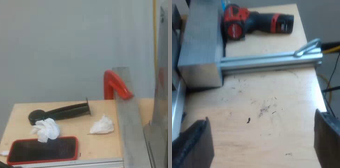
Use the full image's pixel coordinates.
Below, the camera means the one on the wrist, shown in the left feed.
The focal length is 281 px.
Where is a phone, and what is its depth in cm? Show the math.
Pixel: (42, 150)
Edge pixels: (9, 152), (78, 147)
Span in the image = √((78 − 9)² + (152 − 147)²) = 69 px
Real span ≈ 15.0 cm
Depth = focal length × real span / span in the image = 281 × 15.0 / 69 = 61.1 cm
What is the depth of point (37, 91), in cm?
120.3
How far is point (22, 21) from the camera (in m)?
1.022
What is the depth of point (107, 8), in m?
1.002
